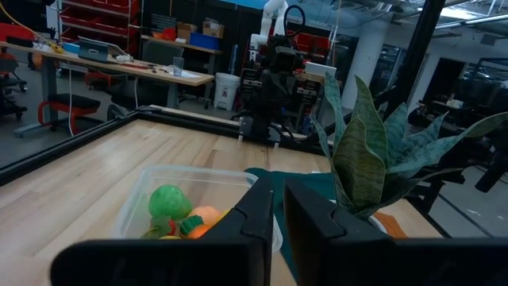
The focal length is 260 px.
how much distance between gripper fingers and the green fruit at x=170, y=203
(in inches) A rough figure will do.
10
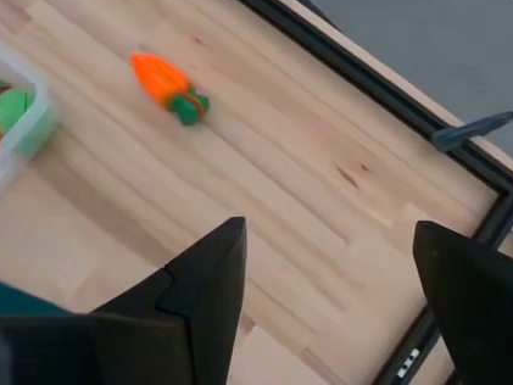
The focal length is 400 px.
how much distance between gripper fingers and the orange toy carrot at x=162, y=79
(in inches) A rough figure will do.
13
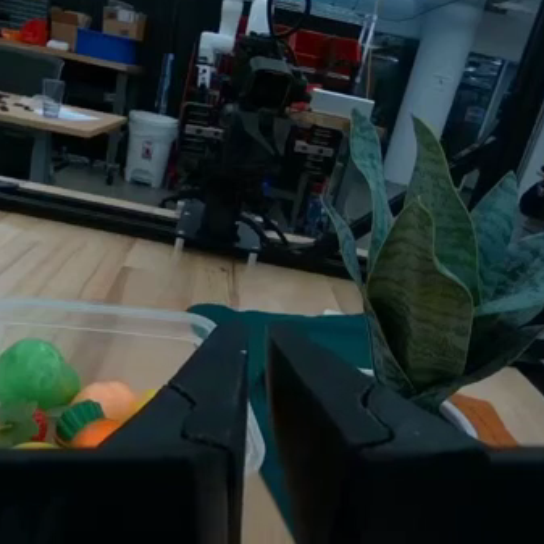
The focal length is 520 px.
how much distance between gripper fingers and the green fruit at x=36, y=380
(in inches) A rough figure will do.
10
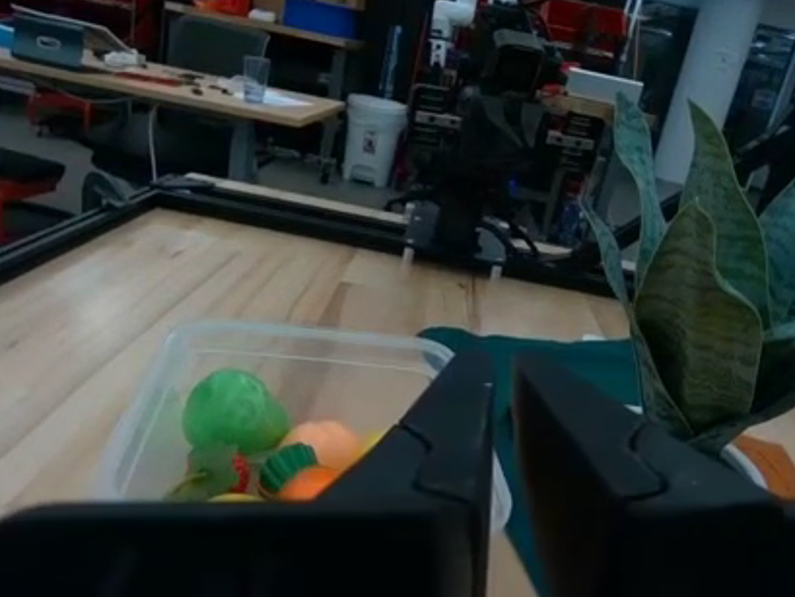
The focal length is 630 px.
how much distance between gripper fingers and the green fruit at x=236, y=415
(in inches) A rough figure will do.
10
